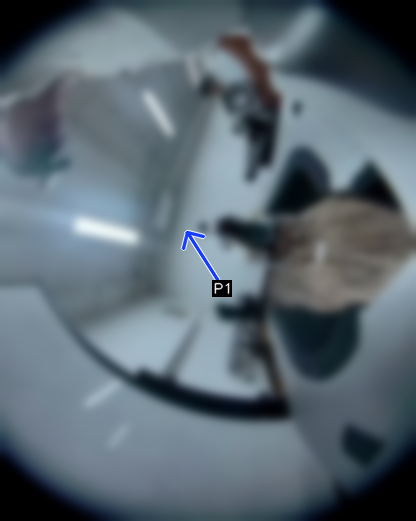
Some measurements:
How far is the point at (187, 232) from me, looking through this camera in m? Estimated at 3.52 m.
